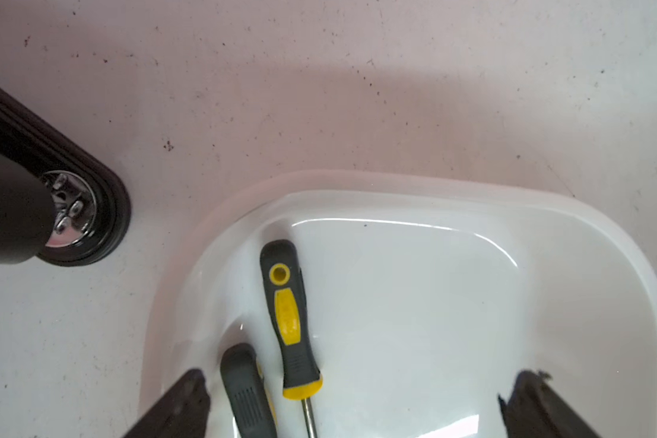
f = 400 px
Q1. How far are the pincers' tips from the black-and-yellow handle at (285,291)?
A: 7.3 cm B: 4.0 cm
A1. A

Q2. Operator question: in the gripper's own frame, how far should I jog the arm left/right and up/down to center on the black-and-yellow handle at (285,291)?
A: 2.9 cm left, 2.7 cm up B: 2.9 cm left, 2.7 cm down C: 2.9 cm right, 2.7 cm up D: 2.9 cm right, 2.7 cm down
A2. B

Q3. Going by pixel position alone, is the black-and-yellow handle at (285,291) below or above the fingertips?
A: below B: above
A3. B

